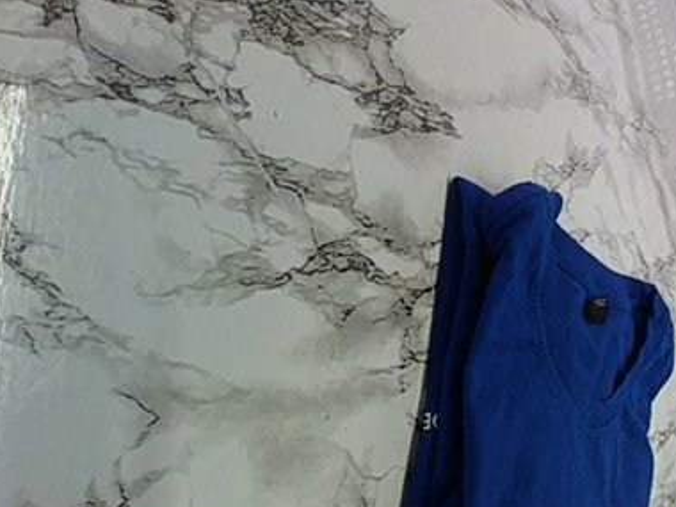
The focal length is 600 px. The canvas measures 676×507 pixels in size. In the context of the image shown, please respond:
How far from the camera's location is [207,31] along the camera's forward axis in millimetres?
191

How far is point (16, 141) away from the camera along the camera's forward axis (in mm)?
145

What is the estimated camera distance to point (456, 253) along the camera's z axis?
0.864 feet

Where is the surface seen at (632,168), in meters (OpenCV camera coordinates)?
(0.247, -0.072, 0.460)

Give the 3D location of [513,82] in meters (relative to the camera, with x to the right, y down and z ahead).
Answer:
(0.102, -0.098, 0.329)

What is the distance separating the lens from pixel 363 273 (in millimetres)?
229

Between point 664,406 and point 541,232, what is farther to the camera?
point 664,406

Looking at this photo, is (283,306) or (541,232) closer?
(283,306)

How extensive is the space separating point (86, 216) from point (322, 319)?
92 millimetres

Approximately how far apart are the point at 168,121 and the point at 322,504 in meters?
0.14

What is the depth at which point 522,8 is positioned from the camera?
354mm

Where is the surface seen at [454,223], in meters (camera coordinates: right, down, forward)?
(0.053, -0.014, 0.268)

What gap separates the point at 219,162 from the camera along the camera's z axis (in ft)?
0.62

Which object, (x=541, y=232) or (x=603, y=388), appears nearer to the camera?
(x=541, y=232)

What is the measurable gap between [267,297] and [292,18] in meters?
0.11

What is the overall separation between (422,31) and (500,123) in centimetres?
7.0

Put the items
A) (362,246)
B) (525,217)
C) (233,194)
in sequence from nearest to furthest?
(233,194), (362,246), (525,217)

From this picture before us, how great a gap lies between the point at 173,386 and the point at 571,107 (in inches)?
13.01

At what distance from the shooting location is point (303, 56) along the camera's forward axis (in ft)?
0.72

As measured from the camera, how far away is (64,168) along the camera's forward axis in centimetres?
15.4

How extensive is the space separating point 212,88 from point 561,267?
0.20 metres

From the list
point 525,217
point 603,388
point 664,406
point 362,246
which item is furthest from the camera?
point 664,406

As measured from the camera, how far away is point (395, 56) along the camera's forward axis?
0.844ft
